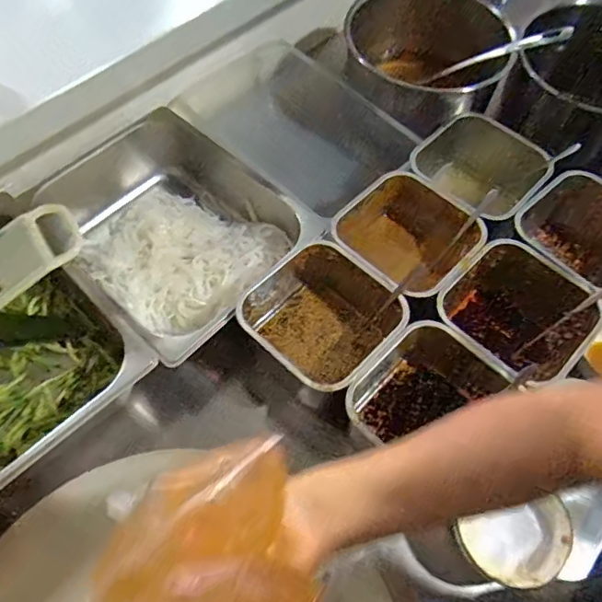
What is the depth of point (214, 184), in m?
0.667
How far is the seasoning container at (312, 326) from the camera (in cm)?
64.0
